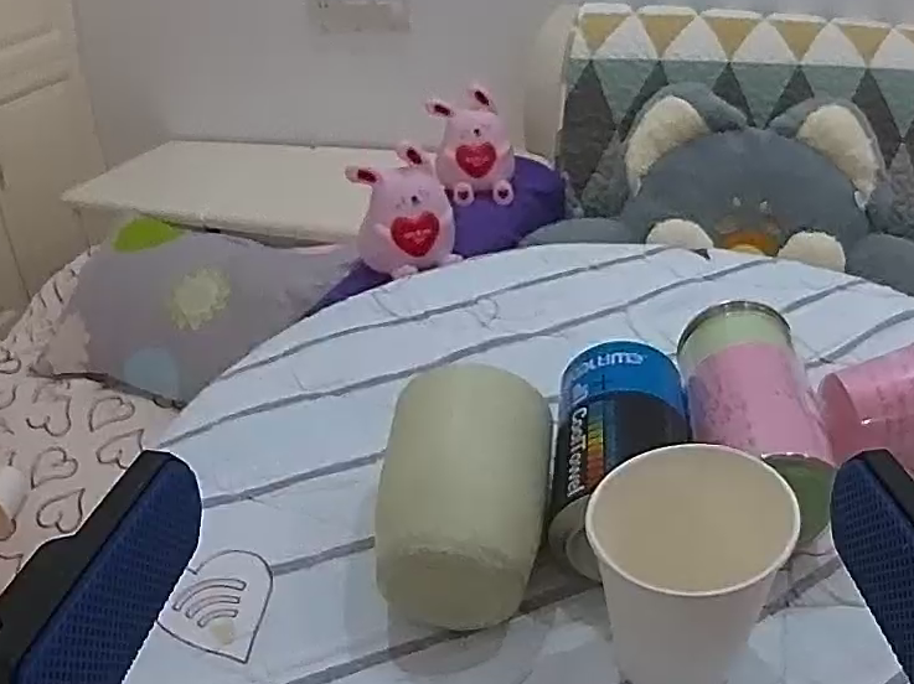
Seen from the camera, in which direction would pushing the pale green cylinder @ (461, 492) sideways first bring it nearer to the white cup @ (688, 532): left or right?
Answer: right
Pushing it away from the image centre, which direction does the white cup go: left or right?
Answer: right
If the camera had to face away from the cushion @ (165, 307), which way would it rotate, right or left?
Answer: right
